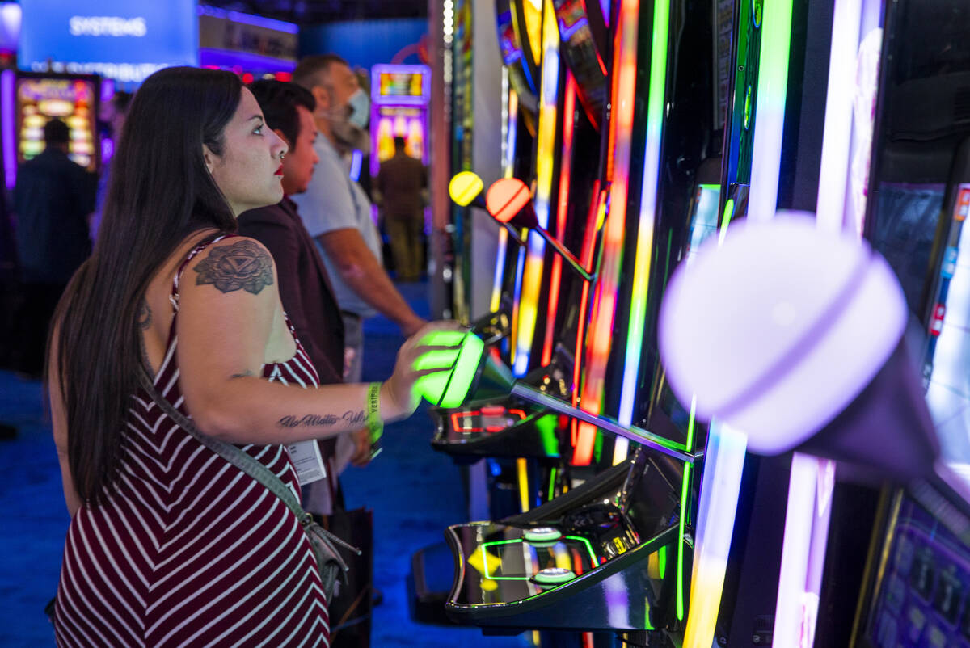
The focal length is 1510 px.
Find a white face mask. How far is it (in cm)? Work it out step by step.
Position in the image: (352, 124)
Endpoints: (350, 149), (358, 88)
Apparent size = sqrt((358 - 350)**2 + (149 - 88)**2) = 62 px
True size ~ 16.0 cm
Distance from the camera = focal length * true size / apparent size = 1510 * 16.0 / 62 = 389.7 cm
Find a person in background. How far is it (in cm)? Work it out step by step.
Position in the image: (302, 262)
Endpoints: (276, 82), (331, 511)
Apparent size = sqrt((331 - 276)**2 + (511 - 82)**2) = 433 px
True size ~ 91.5 cm
Distance from the camera = focal length * true size / apparent size = 1510 * 91.5 / 433 = 319.1 cm
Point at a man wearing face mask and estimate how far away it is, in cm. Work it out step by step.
Position in the image: (345, 206)
Endpoints: (322, 54), (360, 377)
Apparent size = sqrt((360 - 322)**2 + (377 - 54)**2) = 325 px
True size ~ 79.7 cm
Distance from the camera = focal length * true size / apparent size = 1510 * 79.7 / 325 = 370.3 cm
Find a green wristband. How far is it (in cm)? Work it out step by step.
Position in the image: (373, 411)
Endpoints: (373, 382), (374, 441)
Apparent size = sqrt((374 - 373)**2 + (441 - 382)**2) = 59 px
True size ~ 8.9 cm
Distance from the camera = focal length * true size / apparent size = 1510 * 8.9 / 59 = 227.8 cm
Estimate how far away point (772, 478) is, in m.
1.99
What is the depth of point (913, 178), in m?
1.91
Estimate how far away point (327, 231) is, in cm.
365.8
